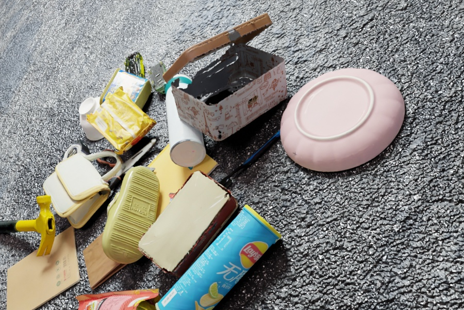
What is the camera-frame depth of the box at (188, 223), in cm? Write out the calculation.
Opposite edges: (220, 184), (156, 265)
Actual span across the line of sight ≈ 17.0 cm
Span in the image = √((220 − 156)² + (265 − 184)²) = 103 px
Focal length ≈ 470 px
Distance = focal length × actual span ÷ span in the image = 470 × 17.0 ÷ 103 = 77.6 cm
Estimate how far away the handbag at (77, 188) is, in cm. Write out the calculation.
Opposite edges: (111, 151), (60, 217)
Actual span across the line of sight ≈ 18.0 cm
Span in the image = √((111 − 60)² + (217 − 151)²) = 83 px
Distance = focal length × actual span ÷ span in the image = 470 × 18.0 ÷ 83 = 101.9 cm
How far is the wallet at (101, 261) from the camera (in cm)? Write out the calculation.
Opposite edges: (92, 289), (124, 264)
Actual span across the line of sight ≈ 8.0 cm
Span in the image = √((124 − 92)² + (289 − 264)²) = 41 px
Distance = focal length × actual span ÷ span in the image = 470 × 8.0 ÷ 41 = 91.7 cm
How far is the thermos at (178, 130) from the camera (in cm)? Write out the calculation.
Opposite edges: (174, 76), (192, 167)
Actual span across the line of sight ≈ 18.6 cm
Span in the image = √((192 − 174)² + (167 − 76)²) = 93 px
Distance = focal length × actual span ÷ span in the image = 470 × 18.6 ÷ 93 = 94.0 cm
